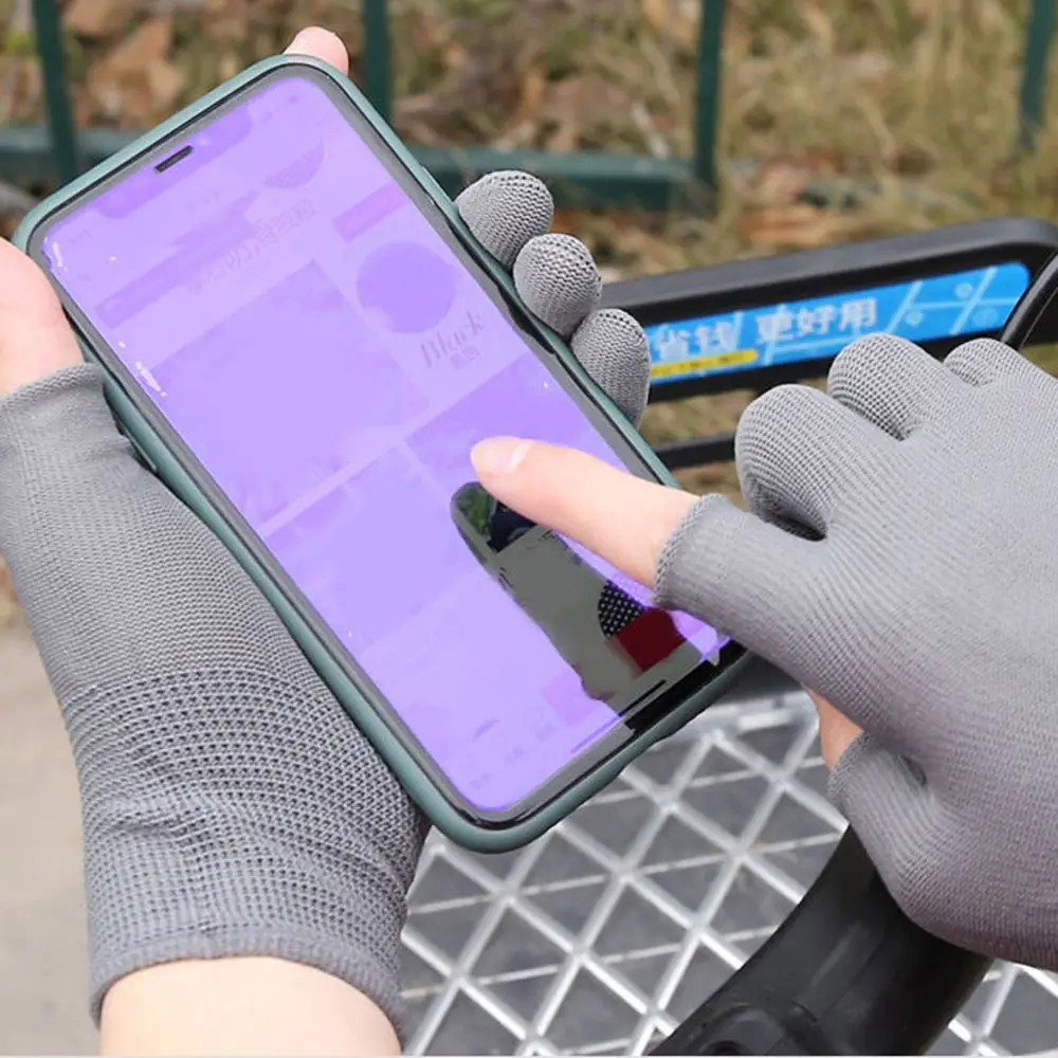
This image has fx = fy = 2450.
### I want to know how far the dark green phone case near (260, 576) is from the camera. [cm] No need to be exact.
46 cm.

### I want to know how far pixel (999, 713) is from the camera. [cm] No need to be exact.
40 cm.

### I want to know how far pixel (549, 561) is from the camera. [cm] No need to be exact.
47 cm.

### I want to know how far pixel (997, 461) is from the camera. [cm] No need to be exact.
42 cm.

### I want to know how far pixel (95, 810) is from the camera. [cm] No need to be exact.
44 cm.

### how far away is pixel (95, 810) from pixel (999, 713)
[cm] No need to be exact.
16 cm.

